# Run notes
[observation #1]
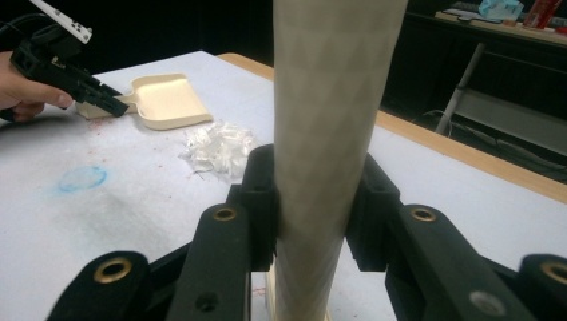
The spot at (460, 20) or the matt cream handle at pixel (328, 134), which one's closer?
the matt cream handle at pixel (328, 134)
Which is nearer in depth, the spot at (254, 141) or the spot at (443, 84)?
the spot at (254, 141)
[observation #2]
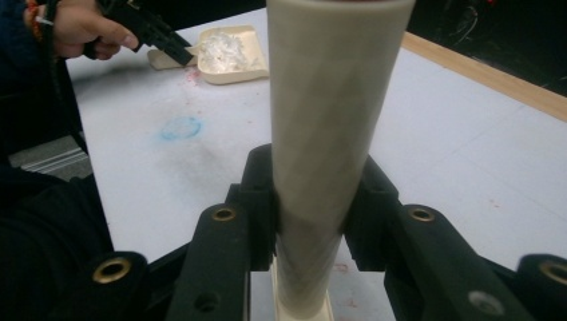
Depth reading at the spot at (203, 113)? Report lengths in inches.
15 inches
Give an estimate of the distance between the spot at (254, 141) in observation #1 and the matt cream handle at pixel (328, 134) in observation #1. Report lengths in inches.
14 inches
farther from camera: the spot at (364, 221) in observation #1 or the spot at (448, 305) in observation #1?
the spot at (364, 221) in observation #1
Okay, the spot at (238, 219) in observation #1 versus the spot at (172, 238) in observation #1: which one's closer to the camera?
the spot at (238, 219) in observation #1
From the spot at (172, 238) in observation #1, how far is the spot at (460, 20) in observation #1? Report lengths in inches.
47 inches
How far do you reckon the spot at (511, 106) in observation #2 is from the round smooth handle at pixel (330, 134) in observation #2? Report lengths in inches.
17 inches
